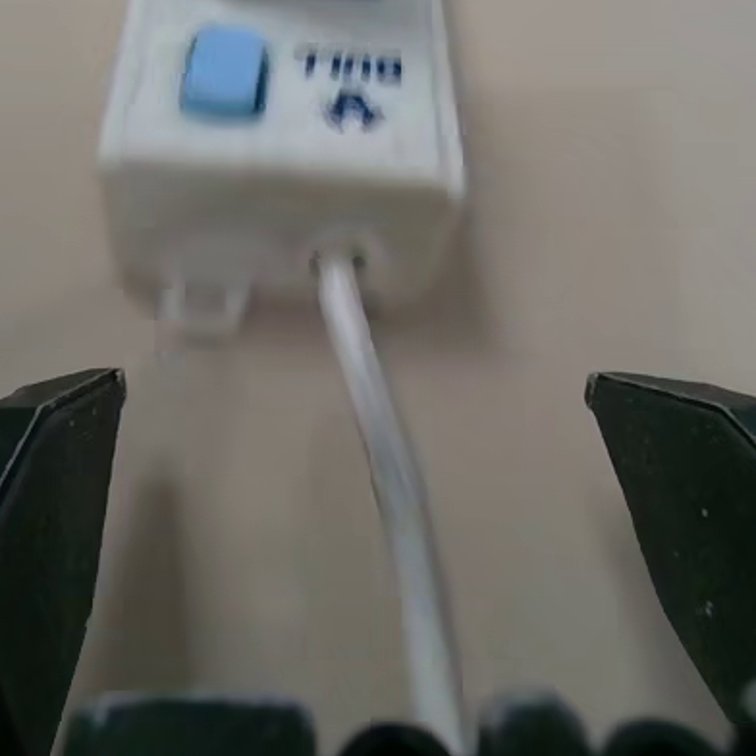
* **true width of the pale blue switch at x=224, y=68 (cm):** 1.3
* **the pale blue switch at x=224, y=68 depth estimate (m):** 0.120
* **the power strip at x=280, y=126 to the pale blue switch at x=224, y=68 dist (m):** 0.014
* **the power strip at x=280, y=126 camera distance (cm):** 11.8
